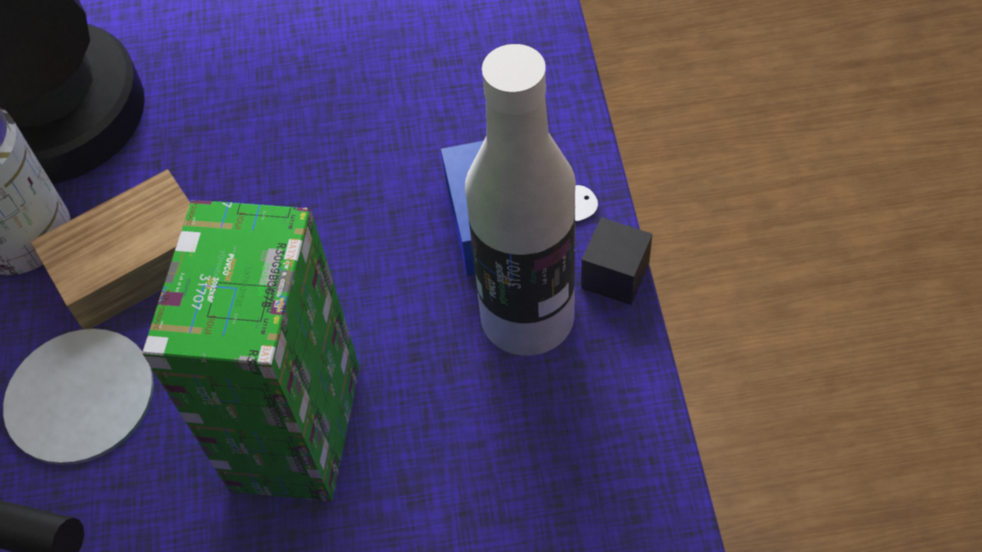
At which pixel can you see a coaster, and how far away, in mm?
[78,396], 740 mm

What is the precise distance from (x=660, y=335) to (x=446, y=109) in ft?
0.773

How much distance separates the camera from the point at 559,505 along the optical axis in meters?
0.689

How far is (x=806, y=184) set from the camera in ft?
6.398

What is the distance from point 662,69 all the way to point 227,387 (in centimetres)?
163.4

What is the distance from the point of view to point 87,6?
93.1 cm

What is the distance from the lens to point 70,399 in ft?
2.426

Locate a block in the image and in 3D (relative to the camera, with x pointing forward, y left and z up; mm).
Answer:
(116, 250), at (763, 241, 17)

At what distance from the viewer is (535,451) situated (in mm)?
708

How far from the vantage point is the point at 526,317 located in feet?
2.306

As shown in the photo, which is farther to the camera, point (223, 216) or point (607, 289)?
point (607, 289)

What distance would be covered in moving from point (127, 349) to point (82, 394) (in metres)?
0.039

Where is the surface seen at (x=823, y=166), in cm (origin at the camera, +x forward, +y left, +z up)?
(196.7, -55.1, 18.1)

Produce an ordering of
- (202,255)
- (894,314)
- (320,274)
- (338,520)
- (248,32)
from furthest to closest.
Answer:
(894,314), (248,32), (338,520), (320,274), (202,255)

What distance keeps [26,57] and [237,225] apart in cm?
25.4

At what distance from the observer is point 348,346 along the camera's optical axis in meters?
0.709

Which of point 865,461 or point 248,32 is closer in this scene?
point 248,32

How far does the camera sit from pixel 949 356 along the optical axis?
176.8 cm

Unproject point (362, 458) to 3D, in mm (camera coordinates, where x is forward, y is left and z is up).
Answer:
(712, 77, -110)
